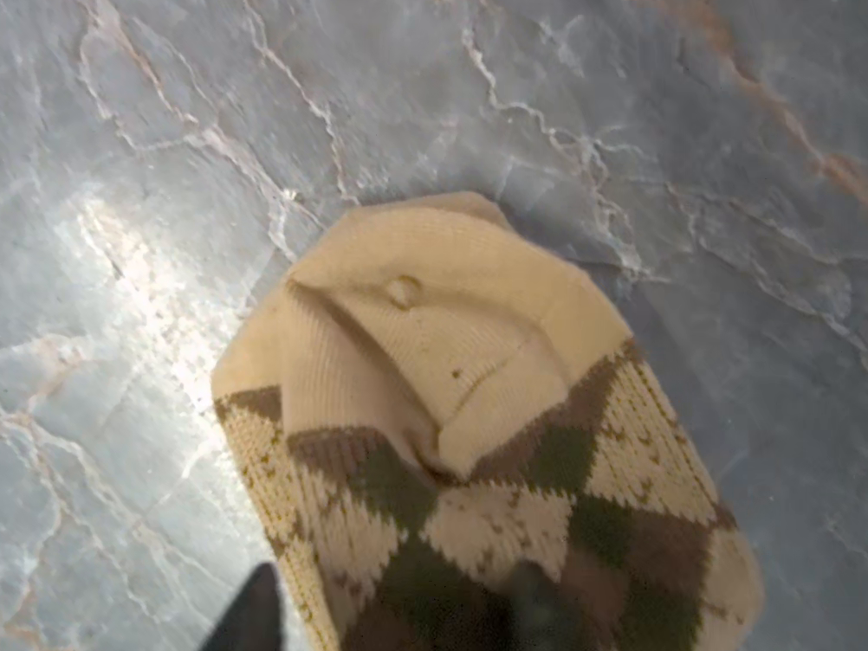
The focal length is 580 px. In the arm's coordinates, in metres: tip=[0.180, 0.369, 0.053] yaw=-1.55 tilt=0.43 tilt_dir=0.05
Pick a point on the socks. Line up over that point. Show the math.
Socks: pixel (456, 349)
Spot straight below the gripper: (396, 497)
Gap right in the picture ≈ 0.013 m
Gap up in the picture ≈ 0.034 m
Picture right, in the arm's axes = (cos(yaw), sin(yaw)) = (cos(-1.55), sin(-1.55)) = (0.021, -1.000)
Picture up, in the arm's axes = (-sin(yaw), cos(yaw)) = (1.000, 0.021)
Move = gap right · picture right + gap up · picture up = 0.013 · (0.021, -1.000) + 0.034 · (1.000, 0.021) = (0.034, -0.012) m
Target = tip + move = (0.180, 0.369) + (0.034, -0.012) = (0.214, 0.357) m
Length of the move = √(0.034² + (-0.012)²) = 0.036 m
Already lined up (within 0.02 m)? 0.036 ≥ 0.02, so no
